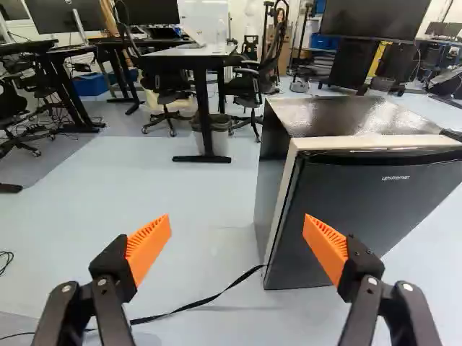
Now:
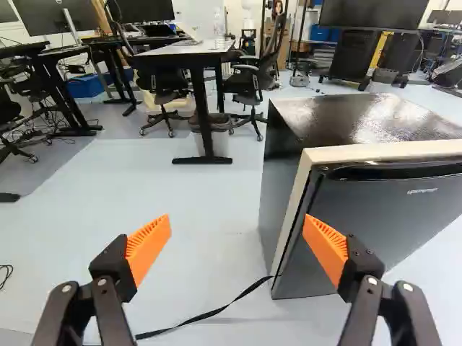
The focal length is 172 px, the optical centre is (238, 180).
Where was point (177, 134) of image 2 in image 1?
[178, 133]
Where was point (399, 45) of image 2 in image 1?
[397, 55]
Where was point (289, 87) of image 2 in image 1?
[289, 92]
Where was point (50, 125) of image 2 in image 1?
[54, 121]
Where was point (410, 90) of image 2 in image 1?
[406, 98]
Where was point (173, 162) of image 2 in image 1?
[173, 160]
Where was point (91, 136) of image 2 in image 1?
[94, 133]
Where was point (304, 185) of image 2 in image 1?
[290, 172]
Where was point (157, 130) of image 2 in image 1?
[158, 128]
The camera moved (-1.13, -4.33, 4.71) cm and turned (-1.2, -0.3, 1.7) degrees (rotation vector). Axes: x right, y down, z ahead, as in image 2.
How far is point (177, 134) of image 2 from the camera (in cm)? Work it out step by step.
Same point in image 1: (178, 133)
Lens distortion: small
Corrected for the turn = (178, 133) rotated by (1.2, 0.3, -1.7) degrees = (177, 131)
Parallax in y = 131 - 134 = -3 px, too small to triangulate
Depth ≈ 210.8 cm
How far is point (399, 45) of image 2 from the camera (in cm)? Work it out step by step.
Same point in image 1: (397, 55)
Lens distortion: too large to triangulate
Depth ≈ 314.0 cm
